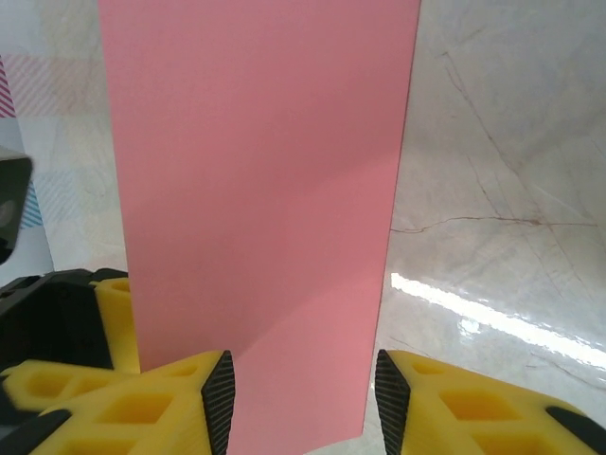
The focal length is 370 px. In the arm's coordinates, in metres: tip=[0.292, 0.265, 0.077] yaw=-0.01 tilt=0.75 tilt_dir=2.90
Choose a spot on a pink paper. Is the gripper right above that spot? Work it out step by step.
Pink paper: at (258, 109)
Spot straight below the gripper: (424, 280)
Error right in the picture ~ -0.034 m
Error up in the picture ~ 0.062 m
Picture right, in the arm's axes = (cos(yaw), sin(yaw)) = (cos(-0.01), sin(-0.01)) = (1.000, -0.010)
Picture up, in the arm's axes = (-sin(yaw), cos(yaw)) = (0.010, 1.000)
Move = error right * picture right + error up * picture up = -0.034 * (1.000, -0.010) + 0.062 * (0.010, 1.000) = (-0.033, 0.062) m
New position = tip + move = (0.292, 0.265) + (-0.033, 0.062) = (0.259, 0.327) m
Length of the move = sqrt((-0.033)**2 + 0.062**2) = 0.070 m
Lined up (within 0.02 m)? 0.070 >= 0.02, so no
